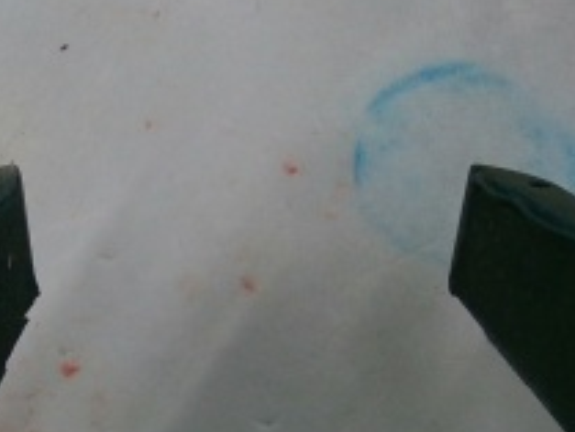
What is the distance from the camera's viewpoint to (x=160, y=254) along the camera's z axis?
0.140 m

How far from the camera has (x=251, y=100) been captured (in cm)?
15.3

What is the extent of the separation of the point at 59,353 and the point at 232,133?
0.223 ft

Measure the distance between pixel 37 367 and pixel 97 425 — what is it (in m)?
0.022

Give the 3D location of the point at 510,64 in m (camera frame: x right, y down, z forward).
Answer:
(0.049, -0.034, 0.143)

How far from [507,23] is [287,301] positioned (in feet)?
0.271

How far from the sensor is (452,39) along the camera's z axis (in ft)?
0.487

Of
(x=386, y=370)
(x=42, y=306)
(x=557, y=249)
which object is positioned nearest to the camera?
(x=557, y=249)

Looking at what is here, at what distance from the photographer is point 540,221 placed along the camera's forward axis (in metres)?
0.084

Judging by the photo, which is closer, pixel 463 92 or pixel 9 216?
pixel 9 216

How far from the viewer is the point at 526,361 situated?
0.088 metres

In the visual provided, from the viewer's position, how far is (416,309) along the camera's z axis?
0.406 ft

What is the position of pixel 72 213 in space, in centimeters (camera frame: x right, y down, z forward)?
(-5.6, -0.1, 14.9)

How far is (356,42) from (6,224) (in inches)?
3.83

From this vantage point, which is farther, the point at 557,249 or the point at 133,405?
the point at 133,405

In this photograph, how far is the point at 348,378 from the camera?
0.120 meters

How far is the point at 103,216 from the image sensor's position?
0.147 metres

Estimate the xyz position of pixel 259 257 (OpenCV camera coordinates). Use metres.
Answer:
(-0.007, 0.009, 0.135)

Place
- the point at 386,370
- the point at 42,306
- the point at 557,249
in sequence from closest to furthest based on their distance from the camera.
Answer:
the point at 557,249 < the point at 386,370 < the point at 42,306

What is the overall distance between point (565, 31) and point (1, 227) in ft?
0.416

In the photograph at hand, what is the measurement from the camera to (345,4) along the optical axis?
15.9 cm

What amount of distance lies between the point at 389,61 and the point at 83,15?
0.094 meters
